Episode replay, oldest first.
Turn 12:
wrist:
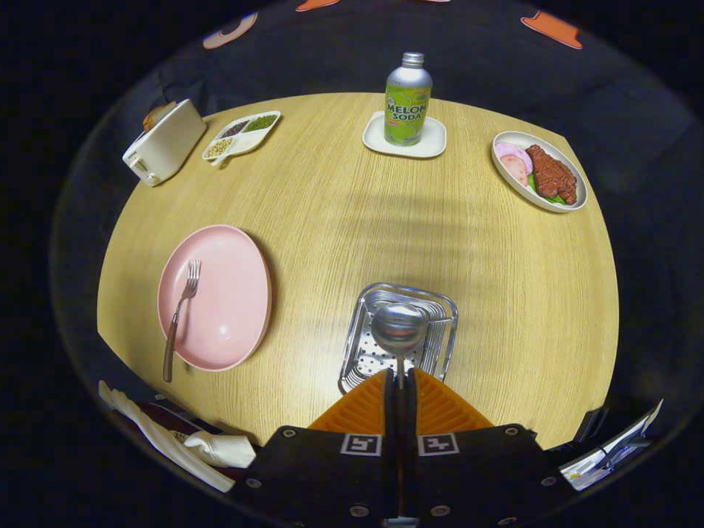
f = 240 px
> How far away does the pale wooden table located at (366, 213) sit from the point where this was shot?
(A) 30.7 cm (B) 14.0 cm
(A)
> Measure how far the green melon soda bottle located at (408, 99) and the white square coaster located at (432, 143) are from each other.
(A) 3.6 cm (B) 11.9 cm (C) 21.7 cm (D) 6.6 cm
(B)
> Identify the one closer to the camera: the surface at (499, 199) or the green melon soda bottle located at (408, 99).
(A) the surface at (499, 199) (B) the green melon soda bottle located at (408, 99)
(B)
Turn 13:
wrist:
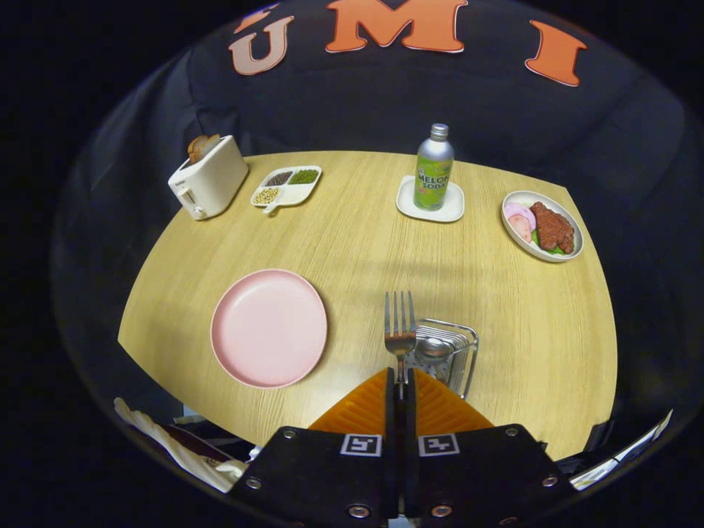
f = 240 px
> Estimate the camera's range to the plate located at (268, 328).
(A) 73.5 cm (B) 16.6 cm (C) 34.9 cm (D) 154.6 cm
(C)
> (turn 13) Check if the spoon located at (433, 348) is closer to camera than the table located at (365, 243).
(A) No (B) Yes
(B)
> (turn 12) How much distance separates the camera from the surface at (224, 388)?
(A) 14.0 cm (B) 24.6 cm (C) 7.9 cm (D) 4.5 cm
(B)
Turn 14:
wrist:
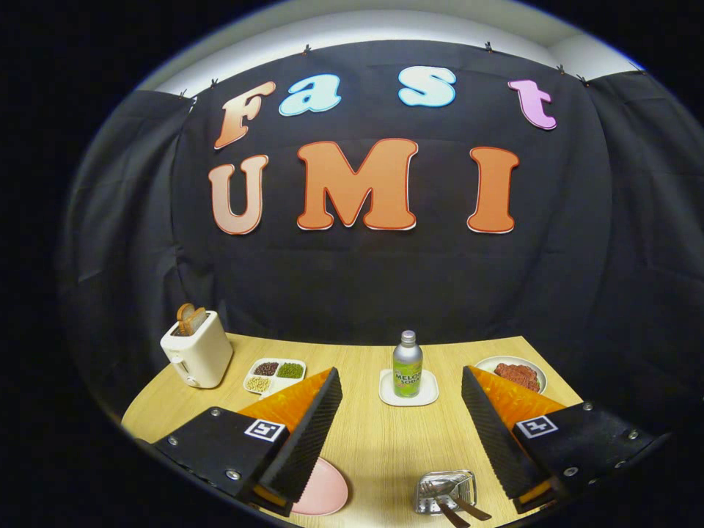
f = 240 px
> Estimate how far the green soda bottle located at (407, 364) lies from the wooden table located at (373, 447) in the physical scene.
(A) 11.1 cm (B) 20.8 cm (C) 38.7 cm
(B)
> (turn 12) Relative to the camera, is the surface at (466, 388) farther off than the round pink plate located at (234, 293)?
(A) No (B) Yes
(A)
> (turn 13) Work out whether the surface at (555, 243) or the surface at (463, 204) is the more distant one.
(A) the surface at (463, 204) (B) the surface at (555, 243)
(A)
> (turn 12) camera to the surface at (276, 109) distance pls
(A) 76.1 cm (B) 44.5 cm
(B)
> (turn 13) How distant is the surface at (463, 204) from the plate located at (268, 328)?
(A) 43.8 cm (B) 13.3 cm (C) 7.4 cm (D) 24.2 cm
(A)
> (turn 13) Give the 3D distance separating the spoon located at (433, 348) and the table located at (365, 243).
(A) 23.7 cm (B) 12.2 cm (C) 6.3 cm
(A)
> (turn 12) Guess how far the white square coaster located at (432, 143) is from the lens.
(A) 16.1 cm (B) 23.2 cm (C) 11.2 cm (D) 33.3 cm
(D)
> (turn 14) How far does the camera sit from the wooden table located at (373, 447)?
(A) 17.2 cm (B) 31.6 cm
(B)
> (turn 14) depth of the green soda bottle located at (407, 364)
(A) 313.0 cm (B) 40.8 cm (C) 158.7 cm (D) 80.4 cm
(B)
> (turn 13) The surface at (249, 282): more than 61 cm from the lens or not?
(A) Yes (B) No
(B)
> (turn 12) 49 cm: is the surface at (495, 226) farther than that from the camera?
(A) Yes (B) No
(B)
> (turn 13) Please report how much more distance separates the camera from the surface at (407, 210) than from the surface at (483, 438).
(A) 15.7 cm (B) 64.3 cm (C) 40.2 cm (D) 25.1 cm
(C)
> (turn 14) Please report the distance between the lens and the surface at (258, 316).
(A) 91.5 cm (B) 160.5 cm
(A)
